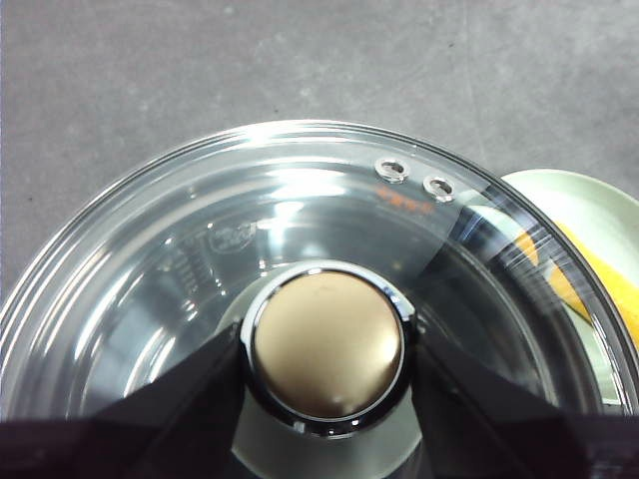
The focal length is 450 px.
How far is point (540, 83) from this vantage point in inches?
20.08

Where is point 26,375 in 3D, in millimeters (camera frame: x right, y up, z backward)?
(-101, -46, -153)

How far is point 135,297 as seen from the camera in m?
0.185

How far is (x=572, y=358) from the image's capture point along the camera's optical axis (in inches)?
6.64

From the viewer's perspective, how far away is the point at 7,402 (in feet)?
0.483

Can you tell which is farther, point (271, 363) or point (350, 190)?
point (350, 190)

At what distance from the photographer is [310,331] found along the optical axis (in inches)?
4.31

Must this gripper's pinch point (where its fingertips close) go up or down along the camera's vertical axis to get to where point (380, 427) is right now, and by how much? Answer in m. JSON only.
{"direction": "down", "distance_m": 0.021}

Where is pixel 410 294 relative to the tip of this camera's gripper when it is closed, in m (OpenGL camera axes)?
(0.038, 0.002, -0.070)

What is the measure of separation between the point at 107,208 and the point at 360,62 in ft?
1.279

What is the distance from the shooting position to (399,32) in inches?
20.90

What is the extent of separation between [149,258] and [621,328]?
18.1 centimetres

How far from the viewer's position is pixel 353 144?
19.9 cm

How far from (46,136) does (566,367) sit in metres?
0.438

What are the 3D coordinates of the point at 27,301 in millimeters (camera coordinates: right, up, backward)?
(-102, -21, -156)

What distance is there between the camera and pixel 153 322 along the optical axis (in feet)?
0.635

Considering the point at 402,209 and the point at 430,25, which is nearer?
the point at 402,209

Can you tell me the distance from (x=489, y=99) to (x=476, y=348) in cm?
37.3

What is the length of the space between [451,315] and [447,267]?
0.071ft

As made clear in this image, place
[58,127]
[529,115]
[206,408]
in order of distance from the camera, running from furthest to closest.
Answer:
[529,115] > [58,127] > [206,408]

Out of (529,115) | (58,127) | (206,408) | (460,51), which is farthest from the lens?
(460,51)

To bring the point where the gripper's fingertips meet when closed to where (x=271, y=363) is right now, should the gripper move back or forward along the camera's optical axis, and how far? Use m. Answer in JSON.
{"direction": "back", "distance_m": 0.027}

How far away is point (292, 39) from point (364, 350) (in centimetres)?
47.1

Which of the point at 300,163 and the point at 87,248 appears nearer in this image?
the point at 87,248

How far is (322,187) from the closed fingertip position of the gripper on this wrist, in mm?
81

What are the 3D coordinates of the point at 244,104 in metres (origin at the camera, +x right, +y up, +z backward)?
(-0.082, 0.134, -0.448)

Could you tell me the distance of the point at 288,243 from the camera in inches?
7.91
